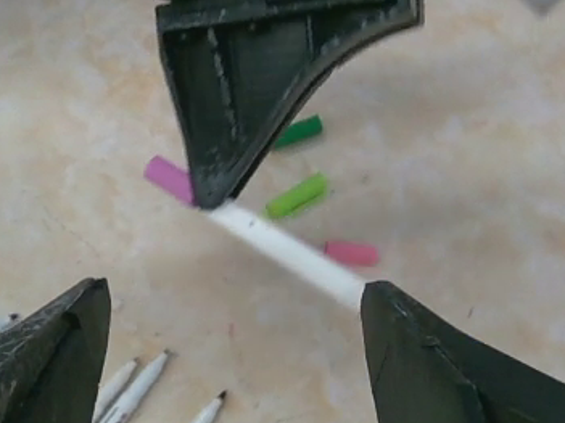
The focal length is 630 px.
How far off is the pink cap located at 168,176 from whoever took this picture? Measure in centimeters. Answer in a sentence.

Along the camera's viewing axis, the pink cap located at 168,176 is 29.0 cm out.

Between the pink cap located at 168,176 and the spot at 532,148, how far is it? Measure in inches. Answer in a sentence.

The vector from the spot at 532,148 to the pink cap located at 168,176 has a length of 10.9 in.

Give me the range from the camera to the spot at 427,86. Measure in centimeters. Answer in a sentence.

Along the camera's viewing axis, the spot at 427,86 is 46.4 cm out.

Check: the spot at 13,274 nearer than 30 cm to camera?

no

